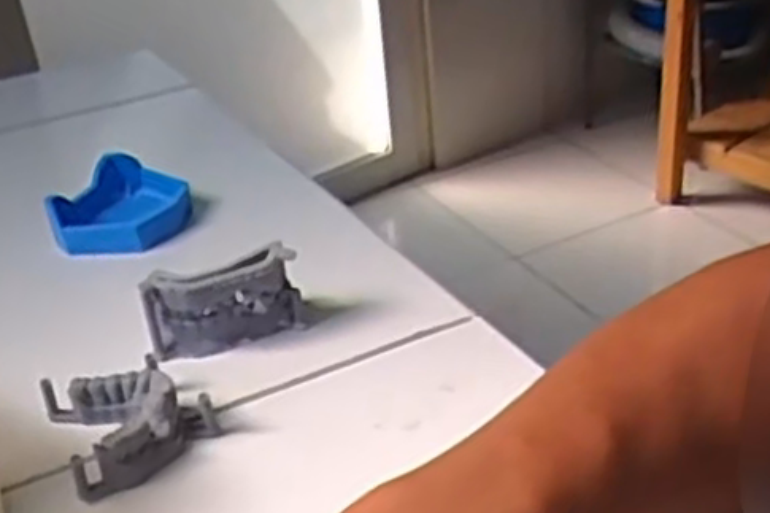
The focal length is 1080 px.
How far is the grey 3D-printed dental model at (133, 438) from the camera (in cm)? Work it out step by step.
Edge pixels: (70, 464), (216, 410)
True size ≈ 6.7 cm
Apparent size = √((216 − 70)² + (464 − 410)²) = 156 px
Distance from the camera = focal length × true size / apparent size = 1080 × 6.7 / 156 = 46.4 cm
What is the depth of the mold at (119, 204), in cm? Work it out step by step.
Edge pixels: (44, 204), (192, 204)
True size ≈ 8.6 cm
Apparent size = 192 − 44 = 148 px
Distance from the camera = focal length × true size / apparent size = 1080 × 8.6 / 148 = 62.8 cm
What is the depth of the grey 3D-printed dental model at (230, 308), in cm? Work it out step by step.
Edge pixels: (147, 328), (298, 291)
True size ≈ 7.4 cm
Apparent size = √((298 − 147)² + (328 − 291)²) = 155 px
Distance from the camera = focal length × true size / apparent size = 1080 × 7.4 / 155 = 51.6 cm
